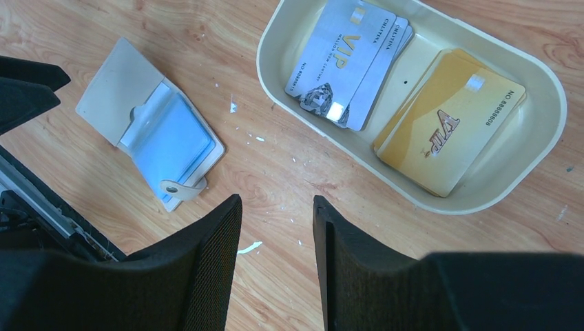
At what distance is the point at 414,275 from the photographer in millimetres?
37

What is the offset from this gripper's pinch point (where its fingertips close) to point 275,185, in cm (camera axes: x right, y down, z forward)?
(-0.7, 0.0, 12.4)

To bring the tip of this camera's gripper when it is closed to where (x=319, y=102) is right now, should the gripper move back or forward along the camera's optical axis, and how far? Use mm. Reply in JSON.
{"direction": "forward", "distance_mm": 88}

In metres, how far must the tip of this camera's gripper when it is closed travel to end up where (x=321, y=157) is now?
0.112

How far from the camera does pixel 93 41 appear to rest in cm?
35.1

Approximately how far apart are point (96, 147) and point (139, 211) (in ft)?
0.333

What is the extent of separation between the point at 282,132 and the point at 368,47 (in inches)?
3.88

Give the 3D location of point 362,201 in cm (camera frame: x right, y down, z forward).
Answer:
(6.0, 3.1, 24.3)

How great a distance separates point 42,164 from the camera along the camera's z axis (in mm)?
413

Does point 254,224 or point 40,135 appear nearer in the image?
point 254,224

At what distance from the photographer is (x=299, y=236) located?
267 millimetres

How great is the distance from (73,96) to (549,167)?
1.607 feet

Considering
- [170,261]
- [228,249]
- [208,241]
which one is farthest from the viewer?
[228,249]

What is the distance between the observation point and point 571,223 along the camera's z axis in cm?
19.1

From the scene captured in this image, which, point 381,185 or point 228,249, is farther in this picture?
point 381,185

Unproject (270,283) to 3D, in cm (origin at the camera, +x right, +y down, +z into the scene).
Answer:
(-1.8, 11.5, 28.4)

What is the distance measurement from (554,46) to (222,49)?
0.254 metres

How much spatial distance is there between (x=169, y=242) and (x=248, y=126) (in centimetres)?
20.0

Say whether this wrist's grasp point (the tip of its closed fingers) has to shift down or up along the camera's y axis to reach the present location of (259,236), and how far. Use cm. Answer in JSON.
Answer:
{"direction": "down", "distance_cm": 5.0}

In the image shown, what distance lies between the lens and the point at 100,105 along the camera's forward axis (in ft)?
1.024

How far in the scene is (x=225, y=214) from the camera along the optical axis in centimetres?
11.2

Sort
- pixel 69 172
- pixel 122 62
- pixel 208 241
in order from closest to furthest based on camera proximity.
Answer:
1. pixel 208 241
2. pixel 122 62
3. pixel 69 172

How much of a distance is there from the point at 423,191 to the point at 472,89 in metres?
0.076

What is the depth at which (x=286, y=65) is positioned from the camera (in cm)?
25.1

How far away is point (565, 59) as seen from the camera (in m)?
0.185

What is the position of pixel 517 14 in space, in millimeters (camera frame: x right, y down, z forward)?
(150, -98, 193)

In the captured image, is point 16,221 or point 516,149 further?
point 16,221
